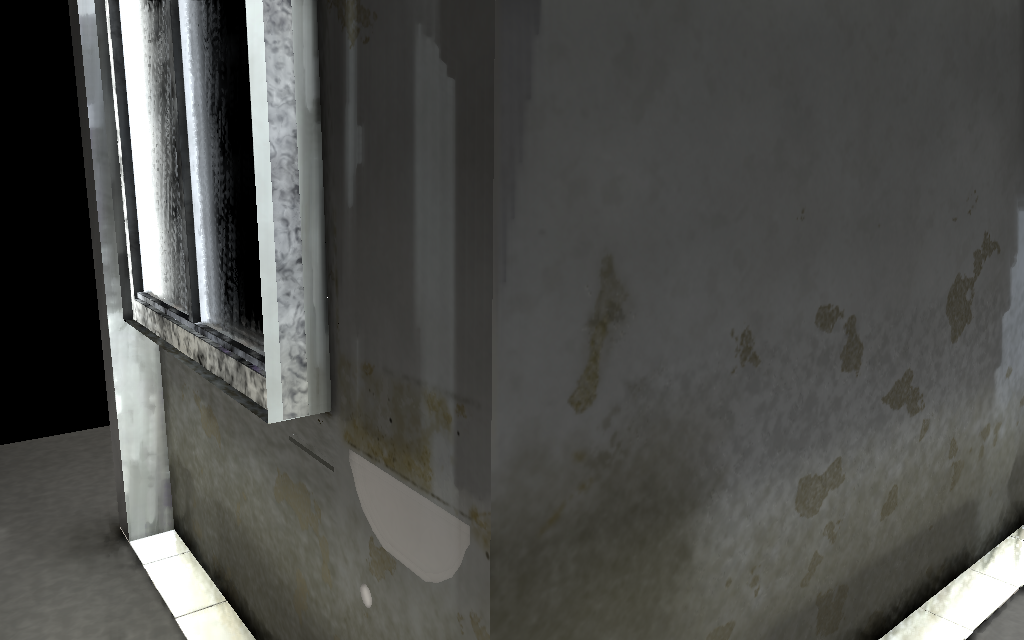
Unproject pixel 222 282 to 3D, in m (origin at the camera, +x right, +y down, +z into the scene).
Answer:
(-0.719, -0.093, 1.849)

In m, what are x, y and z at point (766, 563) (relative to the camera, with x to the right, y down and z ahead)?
(0.604, 0.578, 1.765)

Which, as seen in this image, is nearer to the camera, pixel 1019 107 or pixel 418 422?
pixel 418 422

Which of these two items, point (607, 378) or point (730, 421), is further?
point (730, 421)

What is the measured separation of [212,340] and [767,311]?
1.347m

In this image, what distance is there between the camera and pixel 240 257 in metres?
1.726

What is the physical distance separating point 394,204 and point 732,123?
2.147 ft

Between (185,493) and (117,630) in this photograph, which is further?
(185,493)

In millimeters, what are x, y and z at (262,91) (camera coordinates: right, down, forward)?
(-474, -434, 1414)

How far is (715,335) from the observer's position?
4.877ft

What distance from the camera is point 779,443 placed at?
171.2 cm

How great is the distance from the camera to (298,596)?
1.909 metres

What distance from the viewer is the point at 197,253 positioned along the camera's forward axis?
6.510ft

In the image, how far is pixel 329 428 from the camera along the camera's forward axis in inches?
64.42

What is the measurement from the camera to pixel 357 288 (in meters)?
1.455

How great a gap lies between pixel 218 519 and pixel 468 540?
147.8 centimetres

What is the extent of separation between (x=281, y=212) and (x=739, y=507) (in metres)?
1.161

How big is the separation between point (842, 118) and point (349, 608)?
1548 millimetres

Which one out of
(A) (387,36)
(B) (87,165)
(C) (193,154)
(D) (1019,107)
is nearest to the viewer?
(A) (387,36)

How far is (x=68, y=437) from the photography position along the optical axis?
3.898 meters

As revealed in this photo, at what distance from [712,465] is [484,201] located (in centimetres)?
80.3

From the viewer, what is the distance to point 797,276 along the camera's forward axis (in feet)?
5.391

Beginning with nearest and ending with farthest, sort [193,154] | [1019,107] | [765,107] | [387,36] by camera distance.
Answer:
[387,36] → [765,107] → [193,154] → [1019,107]
